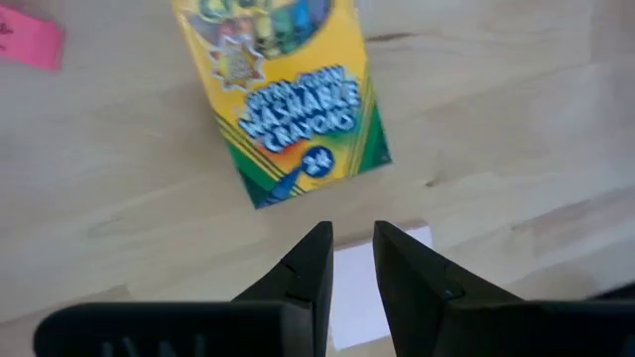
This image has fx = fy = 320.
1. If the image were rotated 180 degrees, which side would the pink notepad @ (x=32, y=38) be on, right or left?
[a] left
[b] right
[b] right
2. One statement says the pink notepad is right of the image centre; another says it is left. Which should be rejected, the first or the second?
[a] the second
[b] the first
[b] the first
